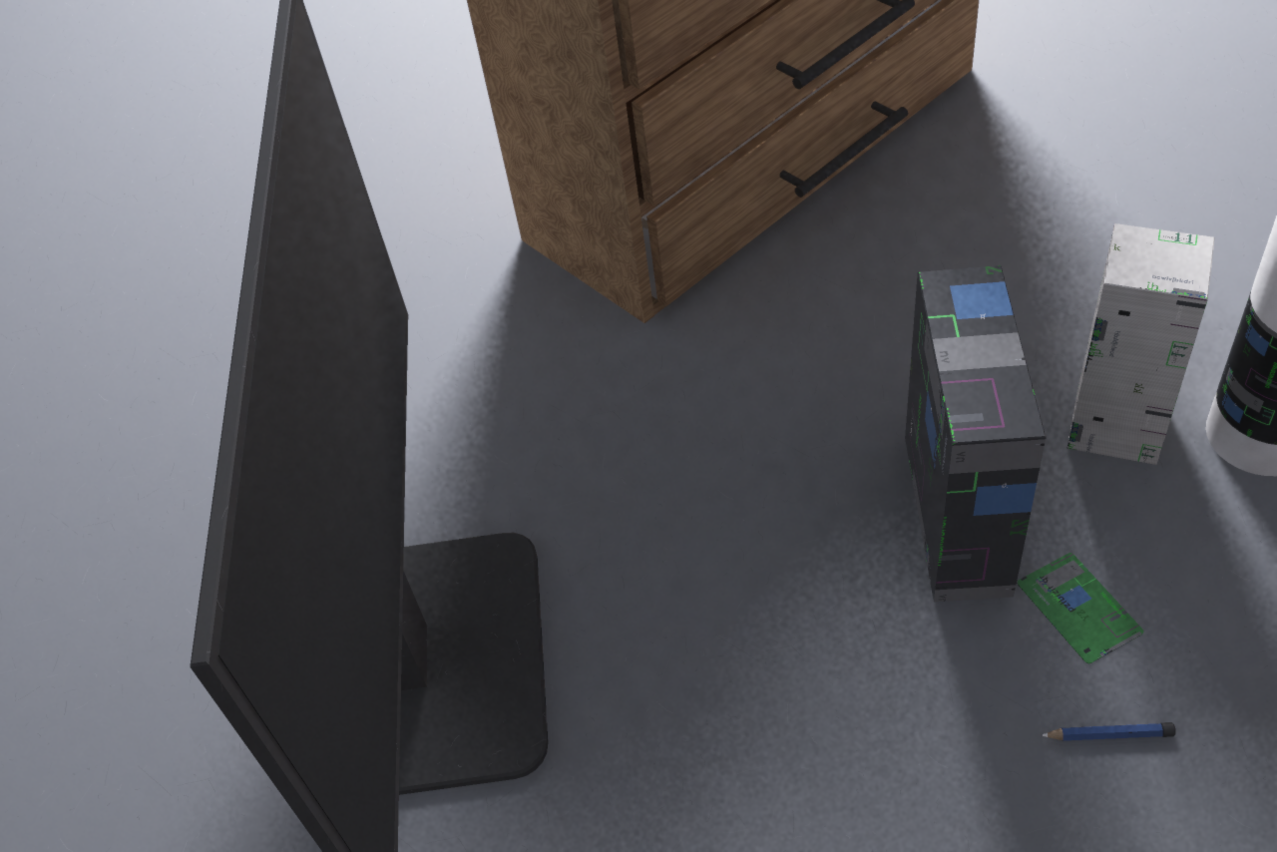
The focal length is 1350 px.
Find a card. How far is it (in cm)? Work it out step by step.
Pixel: (1079, 608)
Edges: (1044, 566), (1115, 647)
Size in the image = √((1115 − 1044)² + (647 − 566)²) = 108 px
Real size ≈ 8.2 cm
Distance from the camera = focal length × real size / size in the image = 1350 × 8.2 / 108 = 102.5 cm
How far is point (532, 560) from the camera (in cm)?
111.1
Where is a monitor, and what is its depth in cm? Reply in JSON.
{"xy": [340, 517], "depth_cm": 81.0}
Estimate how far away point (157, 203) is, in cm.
147.6
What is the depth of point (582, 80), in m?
1.101
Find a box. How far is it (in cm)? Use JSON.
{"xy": [971, 433], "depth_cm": 90.9}
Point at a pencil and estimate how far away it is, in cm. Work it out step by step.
Pixel: (1113, 731)
Edges: (1042, 734), (1175, 729)
Size in the image = √((1175 − 1042)² + (734 − 729)²) = 133 px
Real size ≈ 9.2 cm
Distance from the camera = focal length × real size / size in the image = 1350 × 9.2 / 133 = 93.4 cm
